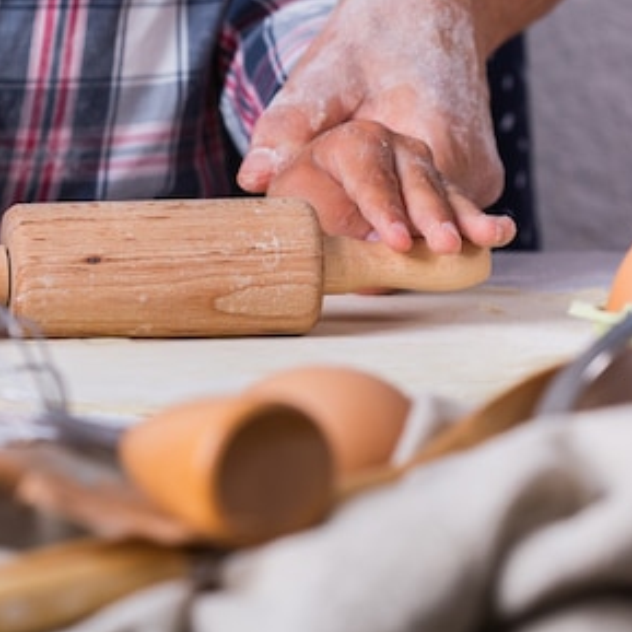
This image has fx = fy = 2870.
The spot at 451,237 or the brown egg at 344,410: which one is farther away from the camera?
the spot at 451,237
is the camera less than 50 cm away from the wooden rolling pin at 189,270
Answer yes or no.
no
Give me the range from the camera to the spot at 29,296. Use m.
1.212 m
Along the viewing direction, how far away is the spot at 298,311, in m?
1.235 m
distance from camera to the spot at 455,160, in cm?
145.0 cm
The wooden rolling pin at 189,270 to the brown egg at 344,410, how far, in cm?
35.3 cm
